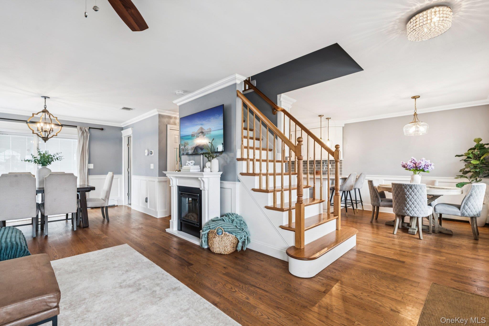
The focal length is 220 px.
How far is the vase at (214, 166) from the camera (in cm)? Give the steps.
Edge pixels: (214, 158), (214, 172)
Physical size ≈ 20.8 cm
Size in pixels = 172 - 158 = 14 px
Depth = focal length × physical size / size in pixels = 220 × 20.8 / 14 = 326.9 cm
